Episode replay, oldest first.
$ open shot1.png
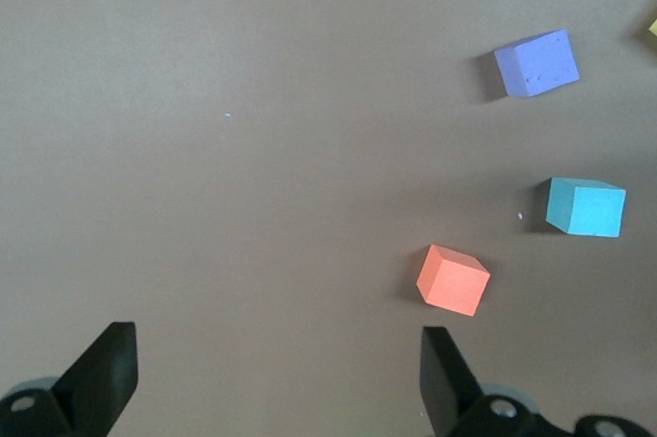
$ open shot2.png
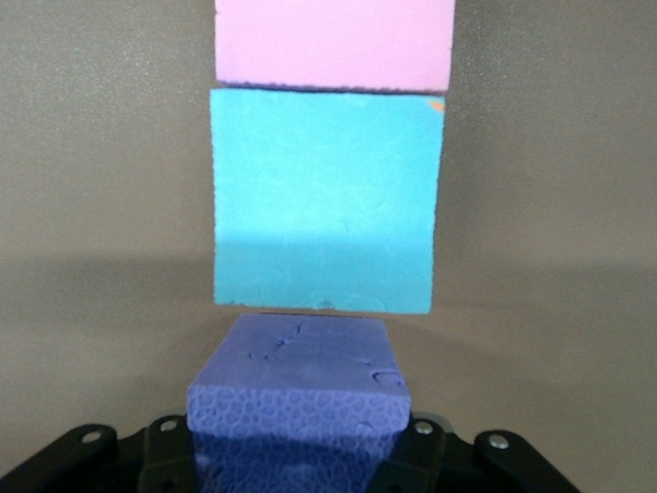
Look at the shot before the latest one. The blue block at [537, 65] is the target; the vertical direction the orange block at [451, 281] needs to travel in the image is up.
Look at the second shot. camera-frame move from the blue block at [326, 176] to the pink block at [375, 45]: 1.3 centimetres to the right, 3.4 centimetres up and 0.2 centimetres back
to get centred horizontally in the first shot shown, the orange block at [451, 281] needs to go left.
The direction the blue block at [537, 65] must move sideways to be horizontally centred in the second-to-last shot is left.
